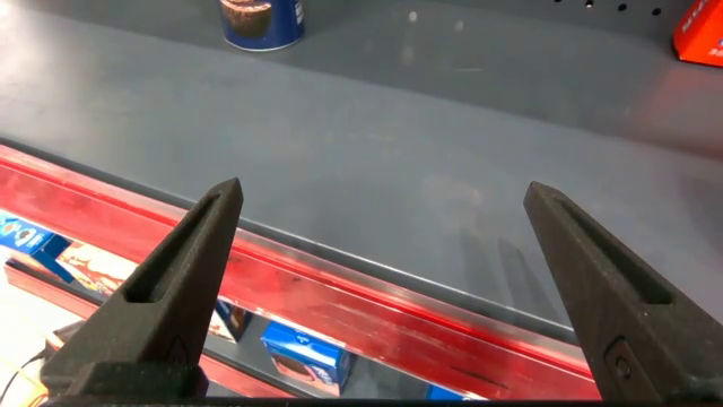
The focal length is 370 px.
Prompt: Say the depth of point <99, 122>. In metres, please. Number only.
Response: 0.219

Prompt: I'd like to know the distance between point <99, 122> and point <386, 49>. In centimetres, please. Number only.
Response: 19.3

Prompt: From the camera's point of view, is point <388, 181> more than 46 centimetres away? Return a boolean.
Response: False

